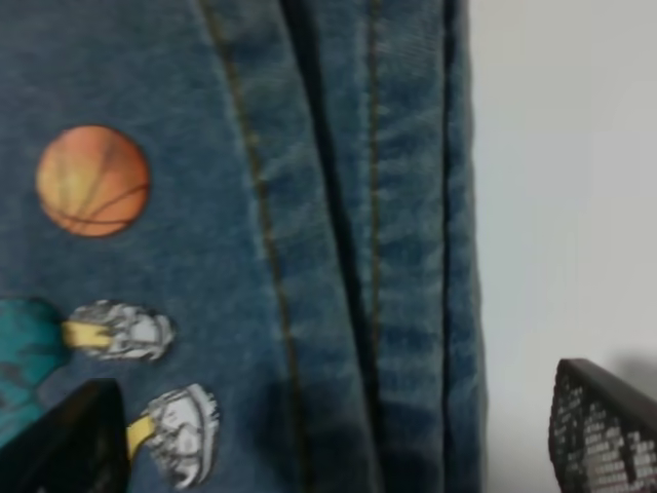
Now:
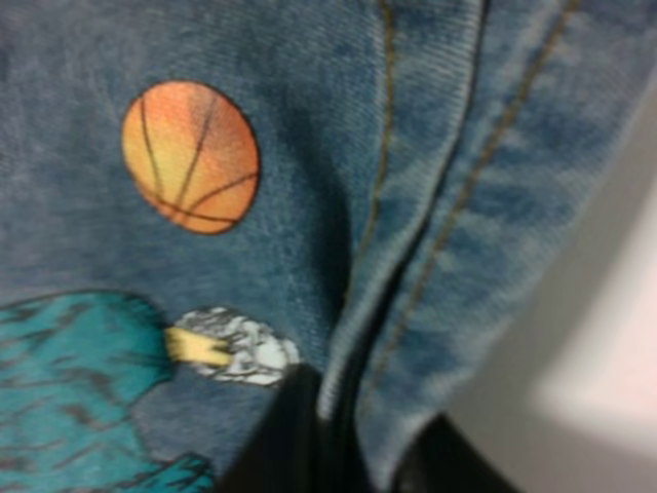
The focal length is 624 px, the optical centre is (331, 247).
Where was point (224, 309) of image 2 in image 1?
[106, 301]
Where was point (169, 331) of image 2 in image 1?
[65, 324]
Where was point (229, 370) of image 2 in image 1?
[110, 350]
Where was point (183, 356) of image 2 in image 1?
[75, 343]
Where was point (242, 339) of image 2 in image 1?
[121, 322]
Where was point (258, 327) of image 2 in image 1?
[134, 310]
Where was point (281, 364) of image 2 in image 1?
[154, 336]
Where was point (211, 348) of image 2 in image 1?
[97, 333]
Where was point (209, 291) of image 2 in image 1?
[93, 287]
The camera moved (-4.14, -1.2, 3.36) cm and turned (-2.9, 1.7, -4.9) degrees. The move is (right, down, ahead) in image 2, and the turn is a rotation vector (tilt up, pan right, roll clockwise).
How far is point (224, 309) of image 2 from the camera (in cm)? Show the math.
In image 1: (106, 301)
Lens distortion: small
Without the rotation = (106, 301) rotated by (2.9, -1.7, 4.9) degrees = (83, 249)
Shift in x = 83 - 224 = -141 px
Pixels from centre = 83 - 331 = -248 px
Depth = (focal length · move right - pixels from centre · move ahead) / shift = (624 · (-4.14) - (-248) · 3.36) / (-141) = (-2583.36 - (-833.28)) / (-141) = -1750.08 / (-141) = 12.4 cm
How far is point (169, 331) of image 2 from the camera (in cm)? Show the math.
In image 1: (65, 324)
Lens distortion: small
Without the rotation = (65, 324) rotated by (2.9, -1.7, 4.9) degrees = (40, 269)
Shift in x = 40 - 169 = -129 px
Pixels from centre = 40 - 331 = -291 px
Depth = (focal length · move right - pixels from centre · move ahead) / shift = (624 · (-4.14) - (-291) · 3.36) / (-129) = (-2583.36 - (-977.76)) / (-129) = -1605.6 / (-129) = 12.4 cm
